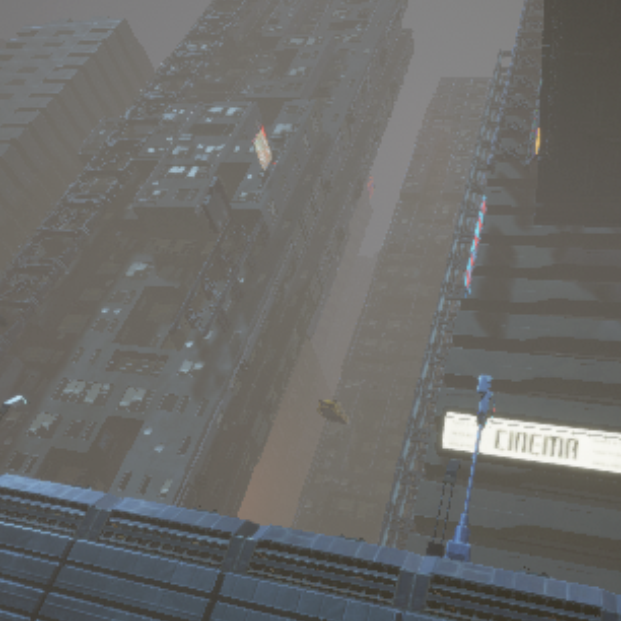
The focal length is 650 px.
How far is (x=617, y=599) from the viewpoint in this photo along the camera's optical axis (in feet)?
60.9

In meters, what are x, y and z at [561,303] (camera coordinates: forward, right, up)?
(39.77, 15.77, 0.39)

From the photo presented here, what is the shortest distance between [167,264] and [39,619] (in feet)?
118

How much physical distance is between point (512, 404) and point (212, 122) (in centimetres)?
4049

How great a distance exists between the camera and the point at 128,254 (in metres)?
57.1

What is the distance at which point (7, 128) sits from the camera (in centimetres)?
7738

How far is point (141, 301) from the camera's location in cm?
5336

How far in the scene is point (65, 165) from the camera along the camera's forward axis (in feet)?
270

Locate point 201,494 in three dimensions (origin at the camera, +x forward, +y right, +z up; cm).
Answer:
(4310, -711, -1230)

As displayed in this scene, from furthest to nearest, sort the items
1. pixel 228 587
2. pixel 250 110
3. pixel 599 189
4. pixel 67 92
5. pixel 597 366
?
pixel 67 92 → pixel 250 110 → pixel 599 189 → pixel 597 366 → pixel 228 587

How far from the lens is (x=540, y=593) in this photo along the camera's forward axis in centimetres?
1863

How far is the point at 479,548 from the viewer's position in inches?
1208

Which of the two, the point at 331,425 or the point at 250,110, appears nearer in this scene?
the point at 250,110

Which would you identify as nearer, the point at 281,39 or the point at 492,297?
the point at 492,297

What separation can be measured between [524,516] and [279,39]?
60639 millimetres

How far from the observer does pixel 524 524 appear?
101 ft

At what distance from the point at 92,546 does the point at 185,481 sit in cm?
1799

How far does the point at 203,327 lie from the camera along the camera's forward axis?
45732mm

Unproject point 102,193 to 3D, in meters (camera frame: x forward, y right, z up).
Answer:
(59.51, -18.17, 10.14)

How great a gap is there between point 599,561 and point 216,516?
19324 millimetres

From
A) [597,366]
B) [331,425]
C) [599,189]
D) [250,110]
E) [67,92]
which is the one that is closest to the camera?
[597,366]

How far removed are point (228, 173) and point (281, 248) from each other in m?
10.2

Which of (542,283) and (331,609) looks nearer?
(331,609)
